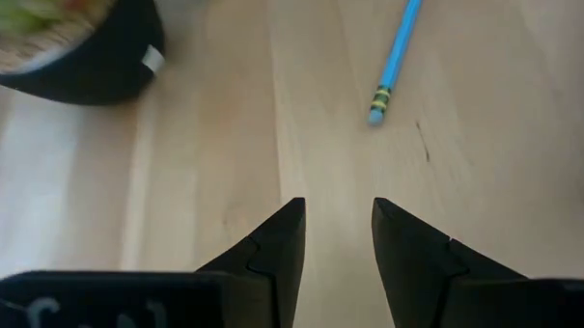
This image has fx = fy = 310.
- How far should the hand move laterally to line up with the potted plant at <82, 30>?
(A) right 0.122 m (B) left 0.122 m
- B
- Determine if the blue pencil is positioned left of the end effector.
(A) Yes (B) No
- B
- In this picture, how far from the camera is the potted plant at <82, 30>?
(A) 0.082 m (B) 0.151 m (C) 0.045 m (D) 0.025 m
- B
